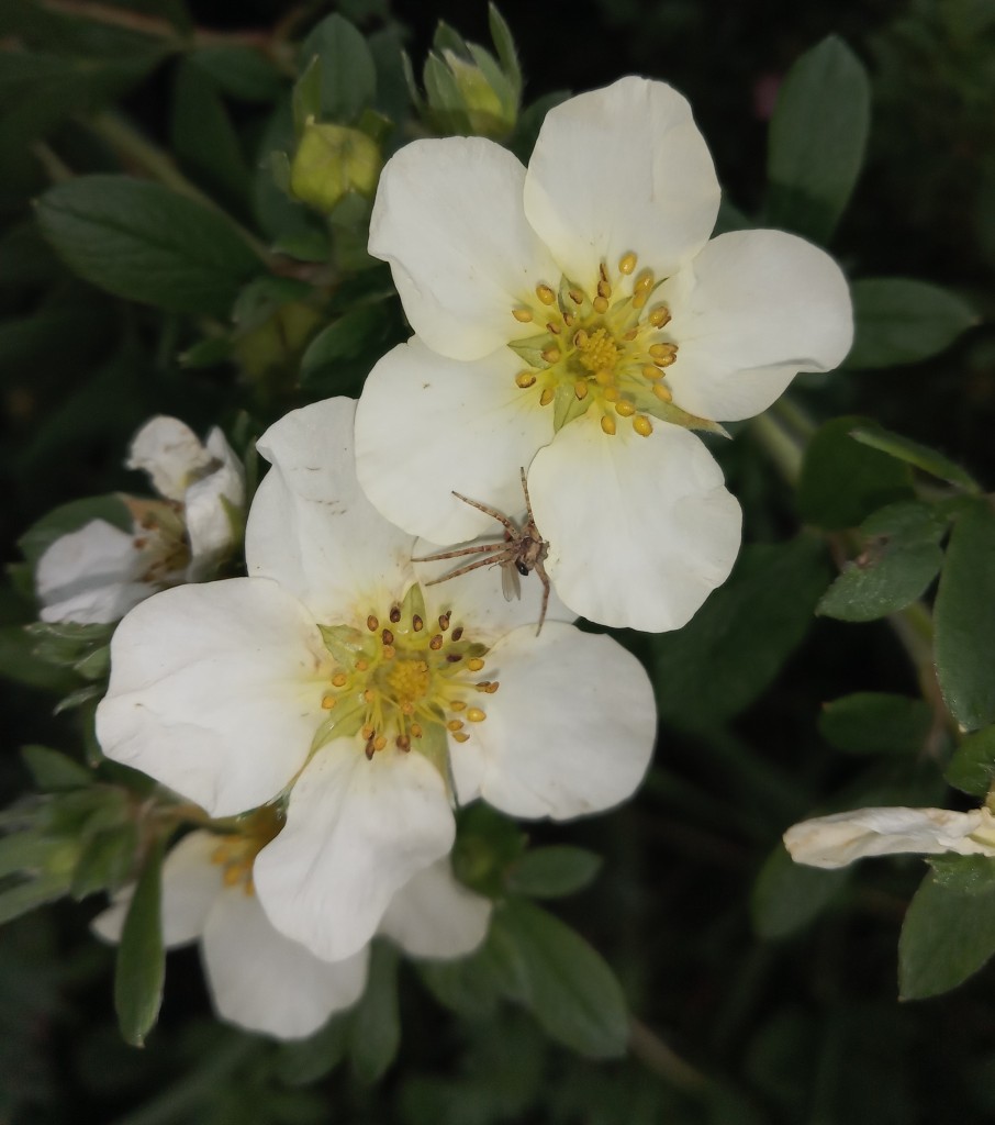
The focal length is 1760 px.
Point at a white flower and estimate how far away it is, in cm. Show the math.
Pixel: (362, 695)
Edges: (120, 627), (641, 777)
Apparent size = √((641 - 120)² + (777 - 627)²) = 542 px
Real size ≈ 3.2 cm
Distance from the camera = focal length × real size / apparent size = 1760 × 3.2 / 542 = 10.4 cm
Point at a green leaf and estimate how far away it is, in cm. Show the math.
Pixel: (147, 243)
Edges: (40, 202), (244, 281)
Apparent size = √((244 - 40)² + (281 - 202)²) = 219 px
Real size ≈ 1.5 cm
Distance from the camera = focal length × real size / apparent size = 1760 × 1.5 / 219 = 12.1 cm
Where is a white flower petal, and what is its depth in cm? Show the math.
Pixel: (216, 691)
Edges: (157, 779), (283, 592)
Apparent size = √((283 - 157)² + (779 - 592)²) = 225 px
Real size ≈ 1.3 cm
Distance from the camera = focal length × real size / apparent size = 1760 × 1.3 / 225 = 10.2 cm
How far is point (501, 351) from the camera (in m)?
0.105
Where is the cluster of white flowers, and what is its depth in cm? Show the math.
Pixel: (431, 456)
Edges: (208, 976), (701, 138)
Apparent size = √((701 - 208)² + (976 - 138)²) = 972 px
Real size ≈ 5.7 cm
Distance from the camera = focal length × real size / apparent size = 1760 × 5.7 / 972 = 10.3 cm
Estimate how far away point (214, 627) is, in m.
0.101
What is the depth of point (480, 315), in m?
0.102
